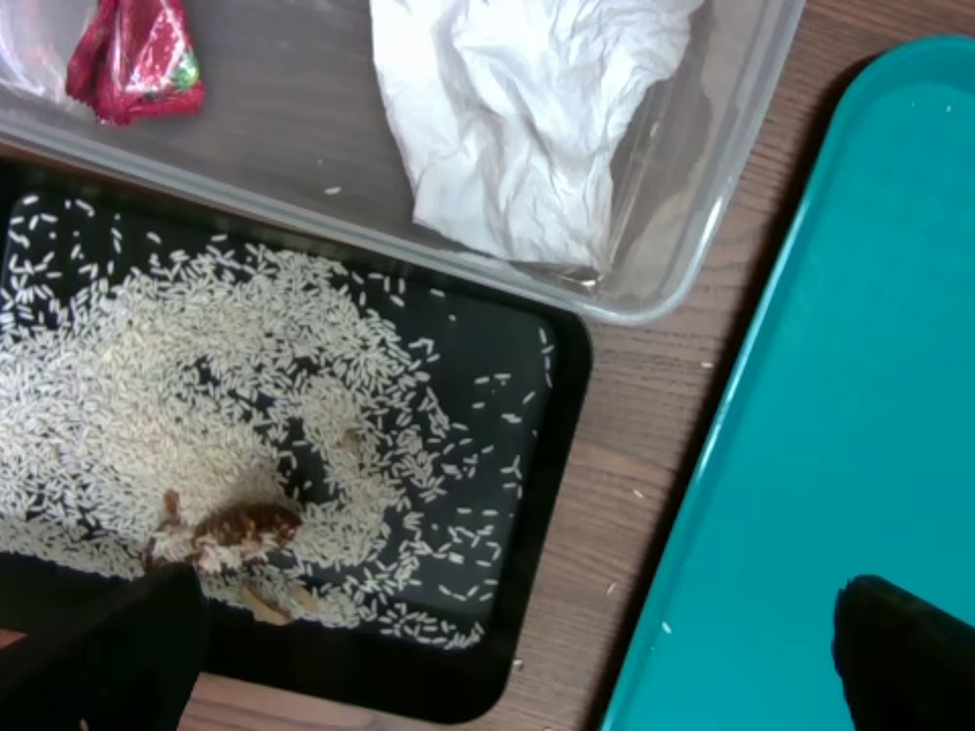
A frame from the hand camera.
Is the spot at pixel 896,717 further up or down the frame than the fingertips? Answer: down
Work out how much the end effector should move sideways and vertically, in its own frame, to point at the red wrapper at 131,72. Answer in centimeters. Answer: left 15.6 centimeters, up 6.3 centimeters
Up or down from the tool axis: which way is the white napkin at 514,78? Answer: up
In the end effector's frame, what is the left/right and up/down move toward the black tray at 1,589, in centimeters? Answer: left 24.3 centimeters, down 15.5 centimeters
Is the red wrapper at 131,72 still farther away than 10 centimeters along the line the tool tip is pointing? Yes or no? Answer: yes
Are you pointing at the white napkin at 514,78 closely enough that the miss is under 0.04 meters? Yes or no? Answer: no
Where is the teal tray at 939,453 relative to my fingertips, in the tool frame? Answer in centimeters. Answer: right 19.7 centimeters, down 10.1 centimeters, forward 19.0 centimeters
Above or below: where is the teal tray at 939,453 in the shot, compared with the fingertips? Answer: above
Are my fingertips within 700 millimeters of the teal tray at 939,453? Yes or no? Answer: yes
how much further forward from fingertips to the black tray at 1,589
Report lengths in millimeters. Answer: 156 millimeters
